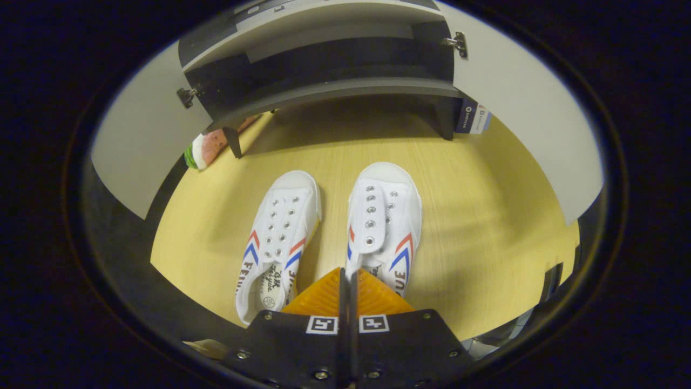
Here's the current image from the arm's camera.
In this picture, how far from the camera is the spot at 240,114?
I'd estimate 8.9 inches.
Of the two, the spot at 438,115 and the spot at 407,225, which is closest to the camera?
I'd say the spot at 407,225.
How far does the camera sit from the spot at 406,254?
I'd estimate 6.0 inches.
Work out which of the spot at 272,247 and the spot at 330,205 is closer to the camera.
The spot at 272,247 is closer.
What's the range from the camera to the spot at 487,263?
Around 6.0 inches.
